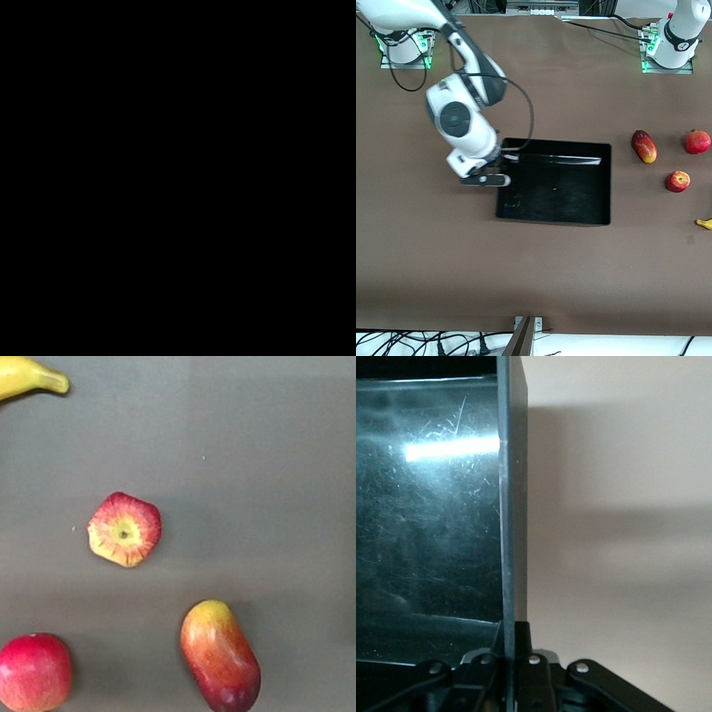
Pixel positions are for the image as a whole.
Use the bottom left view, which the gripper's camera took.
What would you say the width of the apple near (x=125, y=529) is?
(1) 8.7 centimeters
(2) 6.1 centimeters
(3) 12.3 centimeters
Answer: 2
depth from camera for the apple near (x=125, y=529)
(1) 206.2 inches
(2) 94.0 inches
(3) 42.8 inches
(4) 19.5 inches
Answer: 4
